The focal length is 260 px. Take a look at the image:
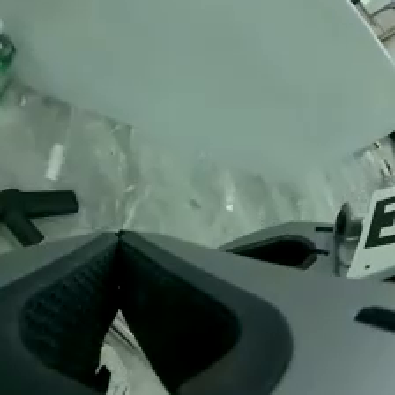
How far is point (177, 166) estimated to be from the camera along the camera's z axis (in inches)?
30.22

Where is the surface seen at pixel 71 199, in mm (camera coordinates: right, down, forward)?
(-246, 16, 506)

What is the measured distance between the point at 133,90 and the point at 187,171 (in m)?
0.307

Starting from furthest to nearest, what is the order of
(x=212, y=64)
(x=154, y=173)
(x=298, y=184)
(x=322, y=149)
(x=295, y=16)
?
1. (x=298, y=184)
2. (x=322, y=149)
3. (x=154, y=173)
4. (x=212, y=64)
5. (x=295, y=16)

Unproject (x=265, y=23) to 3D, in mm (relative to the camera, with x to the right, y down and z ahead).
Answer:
(141, -300, 427)

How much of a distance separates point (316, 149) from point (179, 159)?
471mm

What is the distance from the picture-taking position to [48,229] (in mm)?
491

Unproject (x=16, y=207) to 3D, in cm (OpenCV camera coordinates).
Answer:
(-31.1, 3.6, 41.5)

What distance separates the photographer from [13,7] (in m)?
0.310

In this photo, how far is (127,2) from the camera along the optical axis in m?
0.350

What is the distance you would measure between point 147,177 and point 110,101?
218 mm

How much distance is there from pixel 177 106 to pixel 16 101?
38.7cm

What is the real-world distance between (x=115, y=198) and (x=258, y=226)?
1.700 feet

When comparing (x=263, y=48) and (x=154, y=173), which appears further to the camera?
(x=154, y=173)

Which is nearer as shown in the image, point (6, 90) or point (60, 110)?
point (6, 90)

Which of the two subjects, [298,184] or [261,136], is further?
[298,184]

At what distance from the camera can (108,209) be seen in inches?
23.41

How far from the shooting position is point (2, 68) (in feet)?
1.179

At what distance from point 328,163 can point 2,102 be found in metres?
1.082

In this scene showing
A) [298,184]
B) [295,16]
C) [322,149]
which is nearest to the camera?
[295,16]

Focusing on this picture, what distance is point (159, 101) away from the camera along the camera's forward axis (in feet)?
1.969

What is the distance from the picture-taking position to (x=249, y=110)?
666 mm

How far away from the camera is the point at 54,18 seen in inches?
13.79
